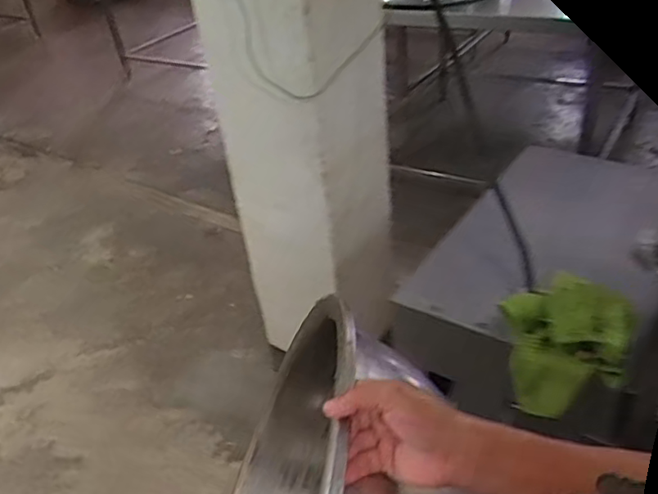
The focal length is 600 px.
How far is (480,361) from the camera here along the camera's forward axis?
5.438 ft

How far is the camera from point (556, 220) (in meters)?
1.350

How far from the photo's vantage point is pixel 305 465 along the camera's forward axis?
87.6cm

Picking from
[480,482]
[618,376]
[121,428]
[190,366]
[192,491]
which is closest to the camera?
[480,482]

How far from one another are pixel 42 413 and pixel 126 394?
0.904 ft

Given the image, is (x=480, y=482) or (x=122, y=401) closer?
(x=480, y=482)

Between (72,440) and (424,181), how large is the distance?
183.1 cm

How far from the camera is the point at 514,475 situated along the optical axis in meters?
0.446

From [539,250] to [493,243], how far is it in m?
0.115

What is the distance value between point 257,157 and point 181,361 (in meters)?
1.010

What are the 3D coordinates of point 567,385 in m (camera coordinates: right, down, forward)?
(0.390, 0.227, 0.989)

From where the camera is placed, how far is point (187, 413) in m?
1.898

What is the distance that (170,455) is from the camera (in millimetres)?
1782

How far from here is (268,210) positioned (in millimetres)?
1542

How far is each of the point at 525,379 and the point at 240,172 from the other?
2.638 feet

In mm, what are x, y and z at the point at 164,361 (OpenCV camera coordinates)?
(-569, 396, 2093)

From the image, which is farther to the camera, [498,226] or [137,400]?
[137,400]

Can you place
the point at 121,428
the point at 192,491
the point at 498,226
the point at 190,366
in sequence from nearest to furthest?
the point at 498,226 → the point at 192,491 → the point at 121,428 → the point at 190,366

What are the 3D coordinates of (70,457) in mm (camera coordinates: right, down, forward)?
(-757, 618, 1772)

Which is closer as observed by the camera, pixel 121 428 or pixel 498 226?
pixel 498 226

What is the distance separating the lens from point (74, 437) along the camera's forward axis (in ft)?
5.978

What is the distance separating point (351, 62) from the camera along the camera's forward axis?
122.0cm

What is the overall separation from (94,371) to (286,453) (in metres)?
1.369
